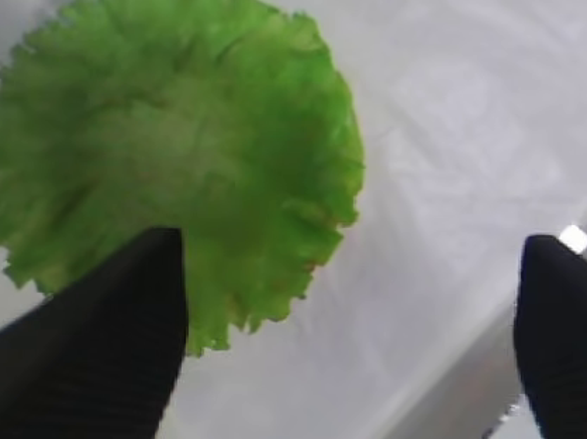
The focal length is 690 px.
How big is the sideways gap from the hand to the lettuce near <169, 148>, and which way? left 5.7 centimeters
